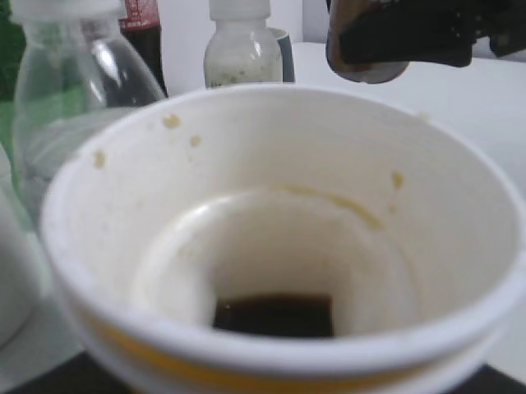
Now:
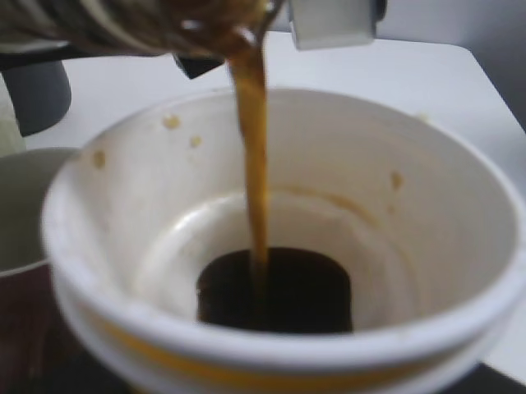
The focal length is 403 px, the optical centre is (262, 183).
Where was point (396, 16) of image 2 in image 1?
out of view
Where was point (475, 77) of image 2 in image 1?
out of view
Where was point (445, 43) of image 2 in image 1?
out of view
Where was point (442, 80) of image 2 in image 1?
out of view
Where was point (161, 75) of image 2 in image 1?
[368, 88]
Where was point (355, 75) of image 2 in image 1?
out of view
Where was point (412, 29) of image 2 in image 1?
out of view
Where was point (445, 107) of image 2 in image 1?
out of view
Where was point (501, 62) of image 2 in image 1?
out of view
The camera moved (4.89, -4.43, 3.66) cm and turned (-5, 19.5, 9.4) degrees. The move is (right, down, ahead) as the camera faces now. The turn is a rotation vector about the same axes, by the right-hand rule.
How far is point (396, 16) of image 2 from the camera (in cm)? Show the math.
Same point in image 1: out of view, so can't triangulate
Estimated depth ≈ 57.5 cm
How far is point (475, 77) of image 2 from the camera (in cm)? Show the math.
Same point in image 1: out of view, so can't triangulate
Estimated depth ≈ 48.7 cm
